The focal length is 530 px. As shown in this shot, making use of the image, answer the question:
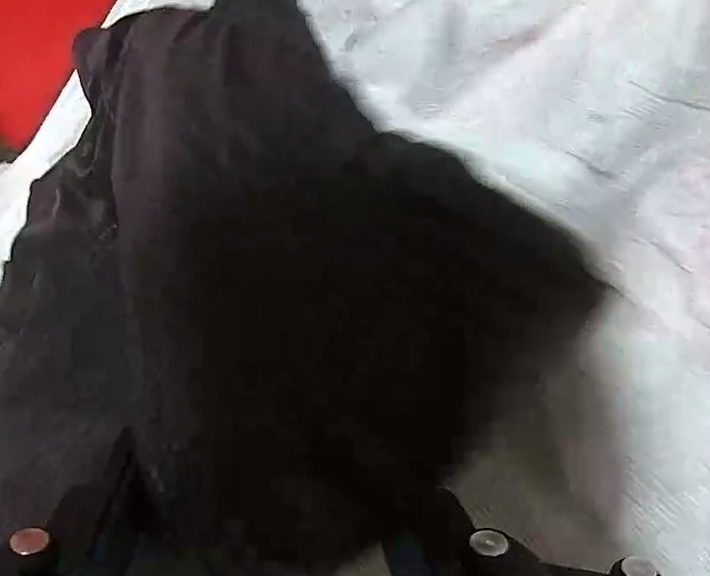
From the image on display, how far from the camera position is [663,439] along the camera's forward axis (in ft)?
0.31

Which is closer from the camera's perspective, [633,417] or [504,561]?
[504,561]

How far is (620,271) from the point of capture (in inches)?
4.25

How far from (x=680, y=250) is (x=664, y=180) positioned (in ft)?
0.05

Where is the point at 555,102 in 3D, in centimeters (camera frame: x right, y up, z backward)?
(5.3, 4.7, -12.4)

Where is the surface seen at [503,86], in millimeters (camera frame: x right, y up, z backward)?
(42, 54, -133)

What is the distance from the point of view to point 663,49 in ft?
0.35

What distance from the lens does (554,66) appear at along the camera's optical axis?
12.5cm

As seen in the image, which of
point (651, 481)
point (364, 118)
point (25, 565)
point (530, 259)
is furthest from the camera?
point (364, 118)

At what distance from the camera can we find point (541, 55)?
127 mm

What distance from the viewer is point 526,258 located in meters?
0.12

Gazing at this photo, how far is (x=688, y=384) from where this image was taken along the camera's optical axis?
0.304ft

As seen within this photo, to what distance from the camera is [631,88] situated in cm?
11.1

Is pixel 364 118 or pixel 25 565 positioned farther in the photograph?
pixel 364 118

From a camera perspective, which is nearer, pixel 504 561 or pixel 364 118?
pixel 504 561

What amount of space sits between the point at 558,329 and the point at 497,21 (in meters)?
0.09

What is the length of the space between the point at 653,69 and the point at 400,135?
7.4cm

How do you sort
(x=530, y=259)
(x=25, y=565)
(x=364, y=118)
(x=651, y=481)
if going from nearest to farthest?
(x=25, y=565), (x=651, y=481), (x=530, y=259), (x=364, y=118)

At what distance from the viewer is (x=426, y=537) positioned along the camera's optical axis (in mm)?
81

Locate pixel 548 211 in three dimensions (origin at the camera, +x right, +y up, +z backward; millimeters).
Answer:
(47, 18, -122)

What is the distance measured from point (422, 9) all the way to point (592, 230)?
90 mm

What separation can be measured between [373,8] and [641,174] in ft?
0.35

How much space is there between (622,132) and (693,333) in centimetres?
4.9
